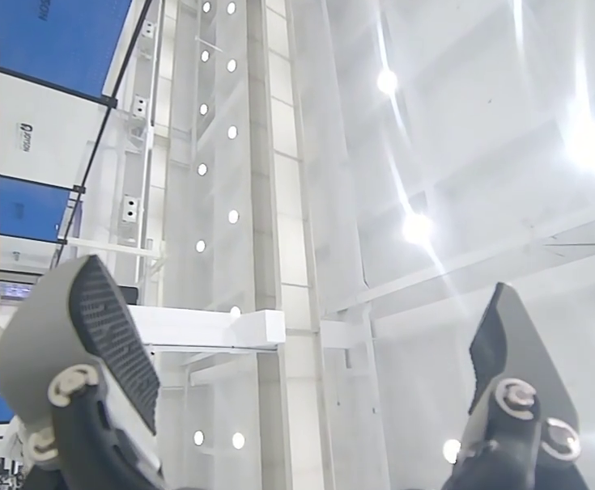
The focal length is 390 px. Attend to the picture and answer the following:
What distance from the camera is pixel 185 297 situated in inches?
261.58

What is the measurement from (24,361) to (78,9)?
9.349 feet

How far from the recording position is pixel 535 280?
3.608 metres

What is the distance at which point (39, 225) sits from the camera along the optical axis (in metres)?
4.019

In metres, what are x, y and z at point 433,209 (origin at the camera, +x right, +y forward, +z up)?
(1.558, 4.437, 0.411)

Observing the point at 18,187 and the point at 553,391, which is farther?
the point at 18,187

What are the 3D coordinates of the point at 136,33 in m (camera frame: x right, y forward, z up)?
(-1.007, 2.448, 1.323)

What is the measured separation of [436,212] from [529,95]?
1426mm

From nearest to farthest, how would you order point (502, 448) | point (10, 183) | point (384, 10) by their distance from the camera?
point (502, 448) → point (10, 183) → point (384, 10)

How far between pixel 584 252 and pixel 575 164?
2.575 feet

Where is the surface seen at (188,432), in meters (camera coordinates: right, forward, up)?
(-1.841, 6.295, -3.173)

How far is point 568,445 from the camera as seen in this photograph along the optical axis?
73mm

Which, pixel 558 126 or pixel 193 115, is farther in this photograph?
pixel 193 115

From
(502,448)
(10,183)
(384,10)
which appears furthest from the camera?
(384,10)

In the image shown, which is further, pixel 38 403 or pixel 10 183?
pixel 10 183

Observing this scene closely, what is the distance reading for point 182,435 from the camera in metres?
6.269

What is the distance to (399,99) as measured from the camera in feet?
15.853

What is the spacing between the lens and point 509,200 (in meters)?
3.784

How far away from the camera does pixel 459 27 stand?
13.887ft

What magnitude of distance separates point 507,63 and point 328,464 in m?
5.299

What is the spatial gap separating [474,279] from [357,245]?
1.643 m

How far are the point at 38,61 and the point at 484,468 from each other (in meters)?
3.221

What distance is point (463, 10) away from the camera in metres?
4.201
